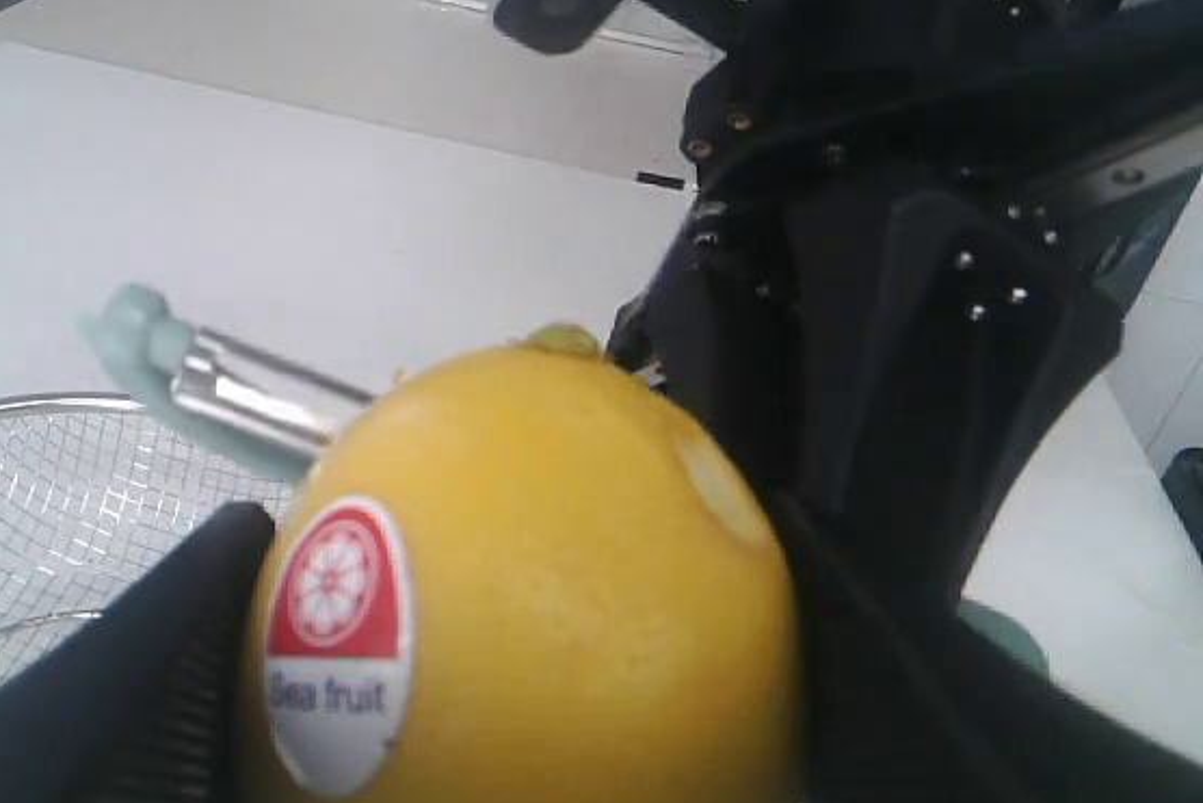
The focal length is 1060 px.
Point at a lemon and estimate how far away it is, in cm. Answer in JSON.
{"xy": [533, 622], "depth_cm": 8.4}
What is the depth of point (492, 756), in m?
0.081
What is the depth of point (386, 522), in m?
0.091
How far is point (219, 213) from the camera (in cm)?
64.5
